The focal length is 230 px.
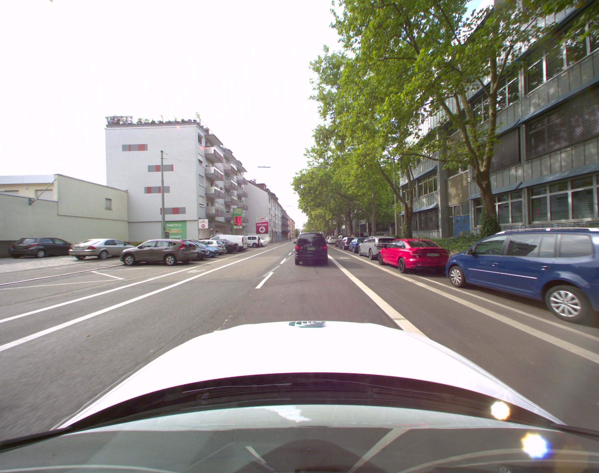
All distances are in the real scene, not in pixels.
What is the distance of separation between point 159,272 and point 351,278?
952cm

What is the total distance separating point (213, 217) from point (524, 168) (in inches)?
1360

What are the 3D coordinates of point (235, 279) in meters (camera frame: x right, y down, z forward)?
(-2.32, 1.54, 8.27)

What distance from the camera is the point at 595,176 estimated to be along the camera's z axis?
34.5 feet

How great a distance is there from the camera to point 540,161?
40.3 ft

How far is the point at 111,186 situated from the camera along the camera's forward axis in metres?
30.3

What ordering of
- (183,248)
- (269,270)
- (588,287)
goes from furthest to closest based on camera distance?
(183,248), (269,270), (588,287)

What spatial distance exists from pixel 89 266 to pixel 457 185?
1096 inches

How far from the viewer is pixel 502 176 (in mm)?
14754

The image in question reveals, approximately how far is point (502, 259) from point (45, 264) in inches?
849

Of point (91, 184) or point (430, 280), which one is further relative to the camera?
point (91, 184)

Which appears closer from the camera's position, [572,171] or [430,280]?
[430,280]

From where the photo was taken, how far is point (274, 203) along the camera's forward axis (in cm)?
6624

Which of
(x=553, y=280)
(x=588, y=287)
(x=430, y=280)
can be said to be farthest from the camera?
(x=430, y=280)

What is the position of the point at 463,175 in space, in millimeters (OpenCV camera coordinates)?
(14196, -5192, 19153)

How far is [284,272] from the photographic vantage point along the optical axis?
931cm

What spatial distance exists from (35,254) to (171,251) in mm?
11527

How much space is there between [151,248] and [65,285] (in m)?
5.66

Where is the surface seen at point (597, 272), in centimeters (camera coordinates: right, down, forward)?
(476, 57, 351)

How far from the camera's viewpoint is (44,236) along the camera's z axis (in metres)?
20.9

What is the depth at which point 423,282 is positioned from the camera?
7248mm

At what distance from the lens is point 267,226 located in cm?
5531
